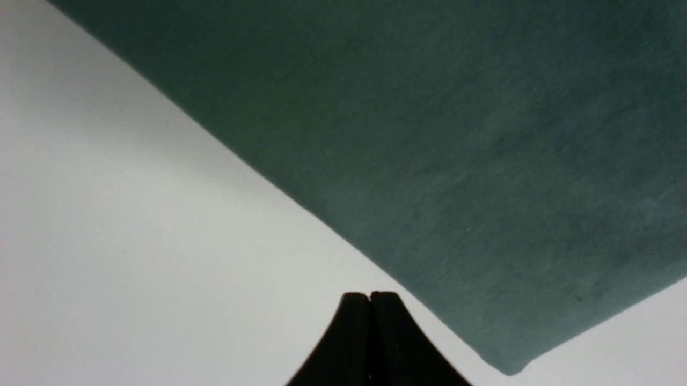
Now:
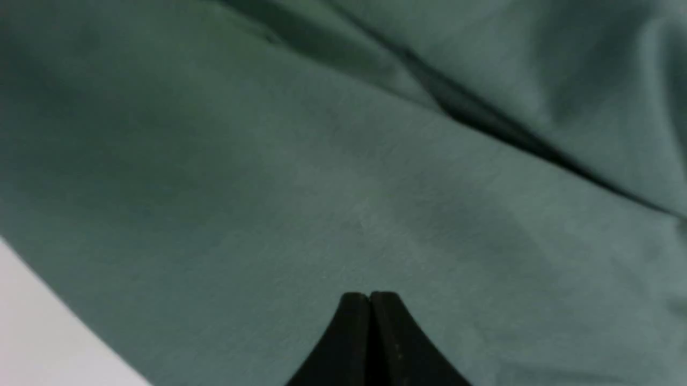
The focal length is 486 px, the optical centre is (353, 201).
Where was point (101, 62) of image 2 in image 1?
out of view
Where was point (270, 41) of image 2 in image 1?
out of view
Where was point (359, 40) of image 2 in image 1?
out of view
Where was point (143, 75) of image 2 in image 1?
out of view
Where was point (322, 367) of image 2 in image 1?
on the gripper
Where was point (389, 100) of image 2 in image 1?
out of view
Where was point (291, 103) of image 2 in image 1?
out of view
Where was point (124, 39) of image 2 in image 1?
out of view
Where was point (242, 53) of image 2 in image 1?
out of view
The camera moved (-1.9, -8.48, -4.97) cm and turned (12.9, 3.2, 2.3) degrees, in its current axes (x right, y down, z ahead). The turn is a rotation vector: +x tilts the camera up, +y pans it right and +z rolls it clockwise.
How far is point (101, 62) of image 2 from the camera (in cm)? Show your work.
In image 1: out of view, so can't triangulate
Depth ≈ 17.9 cm
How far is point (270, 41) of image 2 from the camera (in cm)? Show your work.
In image 1: out of view, so can't triangulate
Depth ≈ 17.5 cm
